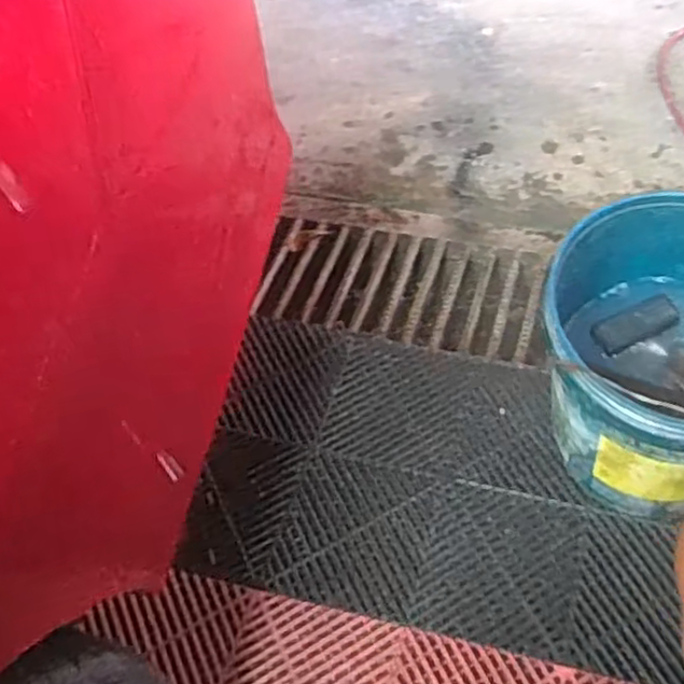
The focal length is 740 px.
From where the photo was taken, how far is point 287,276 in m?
1.31

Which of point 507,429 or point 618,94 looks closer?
point 507,429

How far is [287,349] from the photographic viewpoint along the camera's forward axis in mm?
1198

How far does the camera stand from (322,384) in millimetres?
1149

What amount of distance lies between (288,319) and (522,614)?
0.59 metres

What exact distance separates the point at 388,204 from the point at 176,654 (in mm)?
789

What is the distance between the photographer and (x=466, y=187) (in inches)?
52.56

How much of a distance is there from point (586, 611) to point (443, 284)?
1.887 feet

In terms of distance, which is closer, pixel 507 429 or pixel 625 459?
pixel 625 459

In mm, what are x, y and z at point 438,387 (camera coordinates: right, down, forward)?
(151, 68, 1120)

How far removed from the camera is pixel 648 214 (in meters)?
0.85

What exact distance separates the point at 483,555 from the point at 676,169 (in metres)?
0.78

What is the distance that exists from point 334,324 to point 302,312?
0.219 ft

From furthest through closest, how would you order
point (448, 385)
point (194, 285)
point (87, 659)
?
point (448, 385) → point (194, 285) → point (87, 659)

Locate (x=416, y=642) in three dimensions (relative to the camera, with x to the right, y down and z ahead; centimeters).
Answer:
(9.6, 37.1, 93.0)

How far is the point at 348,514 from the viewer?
3.410ft

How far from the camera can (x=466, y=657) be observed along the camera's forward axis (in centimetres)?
90.9

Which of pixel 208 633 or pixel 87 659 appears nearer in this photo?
pixel 87 659

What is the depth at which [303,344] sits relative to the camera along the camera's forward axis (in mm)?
1201

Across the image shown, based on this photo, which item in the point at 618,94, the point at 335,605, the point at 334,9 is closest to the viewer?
the point at 335,605

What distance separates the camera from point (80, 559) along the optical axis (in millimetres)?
554

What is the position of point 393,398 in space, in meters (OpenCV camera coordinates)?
(0.082, 0.083, 1.120)

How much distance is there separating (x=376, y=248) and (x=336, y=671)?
69.2cm
